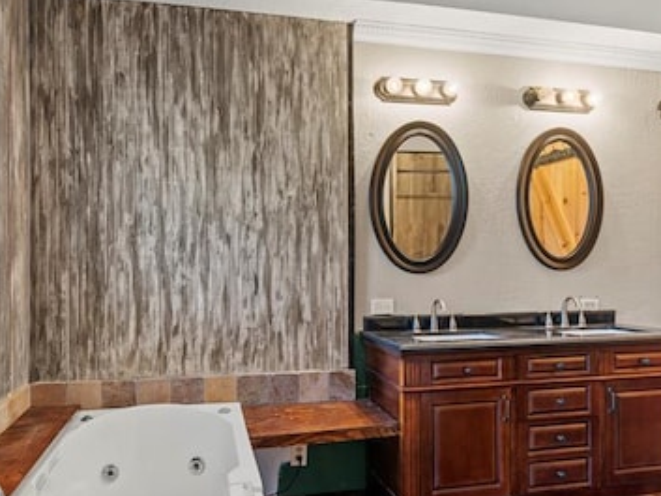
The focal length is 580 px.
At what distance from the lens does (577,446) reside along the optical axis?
114 inches

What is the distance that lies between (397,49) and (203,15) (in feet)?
3.66

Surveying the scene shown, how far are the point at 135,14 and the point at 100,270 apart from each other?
1299 mm

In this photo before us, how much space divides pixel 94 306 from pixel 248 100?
4.31 feet

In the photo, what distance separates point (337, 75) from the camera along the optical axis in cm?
319

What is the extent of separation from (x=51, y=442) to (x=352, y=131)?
212 cm

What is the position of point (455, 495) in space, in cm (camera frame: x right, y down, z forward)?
(59, 116, 271)

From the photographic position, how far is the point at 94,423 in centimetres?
254

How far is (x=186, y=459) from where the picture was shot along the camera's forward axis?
2.65 m

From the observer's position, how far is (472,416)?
2.76 metres

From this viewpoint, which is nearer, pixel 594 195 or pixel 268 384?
pixel 268 384

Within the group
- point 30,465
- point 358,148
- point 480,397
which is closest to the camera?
point 30,465

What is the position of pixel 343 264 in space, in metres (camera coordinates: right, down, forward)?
(0.07, 0.10, 3.19)

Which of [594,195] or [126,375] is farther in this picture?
[594,195]

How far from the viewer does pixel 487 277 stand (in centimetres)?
349

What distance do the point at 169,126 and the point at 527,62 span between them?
220 cm

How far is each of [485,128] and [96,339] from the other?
250 cm

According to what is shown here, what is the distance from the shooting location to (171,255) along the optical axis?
296 cm

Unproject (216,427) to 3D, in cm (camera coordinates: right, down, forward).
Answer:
(-52, 82, 262)

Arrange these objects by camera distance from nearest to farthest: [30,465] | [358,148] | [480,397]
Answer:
[30,465], [480,397], [358,148]

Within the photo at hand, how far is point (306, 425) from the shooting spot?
106 inches

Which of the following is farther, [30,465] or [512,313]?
[512,313]

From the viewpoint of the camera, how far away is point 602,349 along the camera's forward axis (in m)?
2.94
